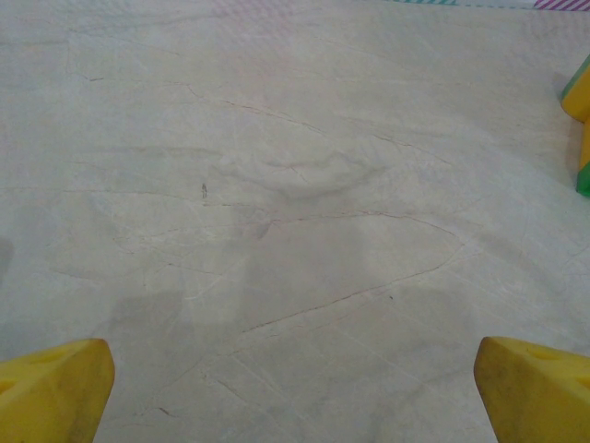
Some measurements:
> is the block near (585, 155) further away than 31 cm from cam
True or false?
false
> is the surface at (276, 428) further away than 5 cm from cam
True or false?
true
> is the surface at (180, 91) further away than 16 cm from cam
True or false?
true
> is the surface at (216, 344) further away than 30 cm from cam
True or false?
false
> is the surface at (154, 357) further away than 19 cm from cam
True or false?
false
